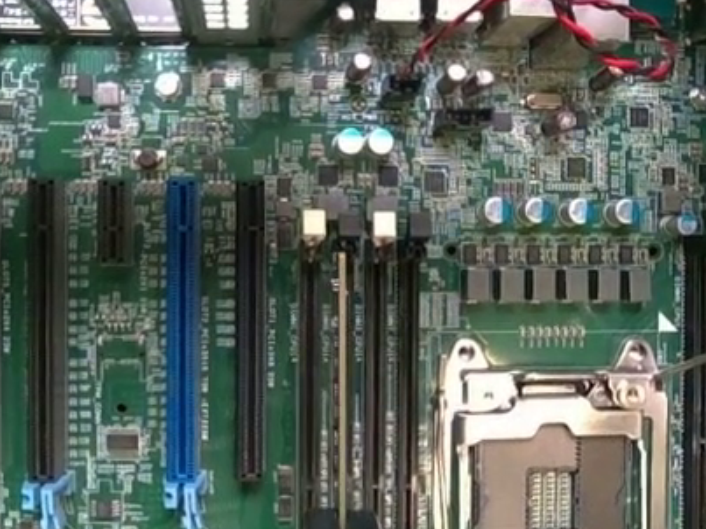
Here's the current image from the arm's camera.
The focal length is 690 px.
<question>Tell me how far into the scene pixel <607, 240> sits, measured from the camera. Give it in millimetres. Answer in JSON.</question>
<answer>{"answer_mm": 229}</answer>
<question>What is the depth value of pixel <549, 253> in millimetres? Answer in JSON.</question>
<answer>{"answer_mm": 226}</answer>
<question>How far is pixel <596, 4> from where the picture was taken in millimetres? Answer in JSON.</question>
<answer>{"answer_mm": 160}</answer>
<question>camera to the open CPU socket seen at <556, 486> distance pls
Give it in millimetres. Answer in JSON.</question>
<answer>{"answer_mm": 224}</answer>
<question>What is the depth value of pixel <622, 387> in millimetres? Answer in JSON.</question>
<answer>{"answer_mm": 222}</answer>
